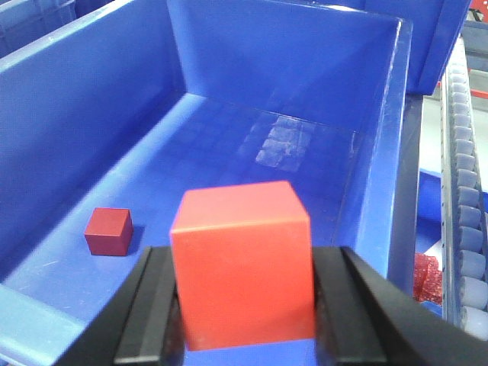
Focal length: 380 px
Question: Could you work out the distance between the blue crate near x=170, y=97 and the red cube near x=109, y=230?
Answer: 29.4 cm

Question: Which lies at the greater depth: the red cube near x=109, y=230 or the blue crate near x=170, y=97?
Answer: the blue crate

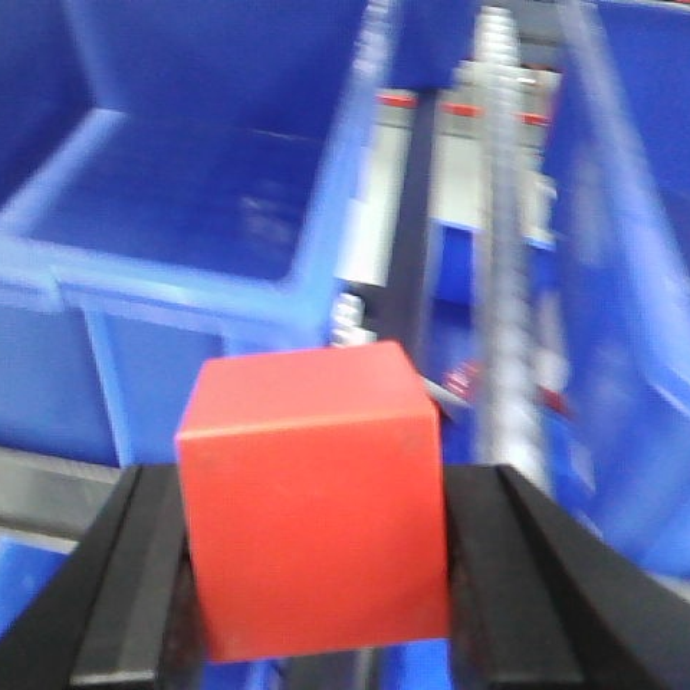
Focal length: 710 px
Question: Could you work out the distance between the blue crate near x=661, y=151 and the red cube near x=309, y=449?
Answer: 70.8 cm

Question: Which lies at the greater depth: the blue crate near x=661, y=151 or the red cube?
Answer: the blue crate

